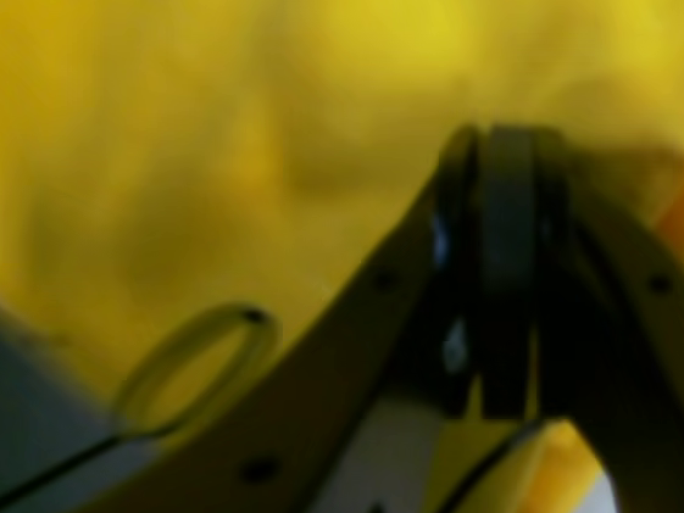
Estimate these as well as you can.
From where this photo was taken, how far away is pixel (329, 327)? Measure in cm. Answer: Looking through the camera, pixel (329, 327) is about 8.0 cm away.
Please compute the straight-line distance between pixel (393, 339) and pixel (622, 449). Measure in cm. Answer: The distance from pixel (393, 339) to pixel (622, 449) is 3.1 cm.
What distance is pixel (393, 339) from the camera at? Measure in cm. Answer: From the lens, pixel (393, 339) is about 7.5 cm away.
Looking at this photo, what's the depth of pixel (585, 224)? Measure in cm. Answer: The photo places pixel (585, 224) at a depth of 8.7 cm.
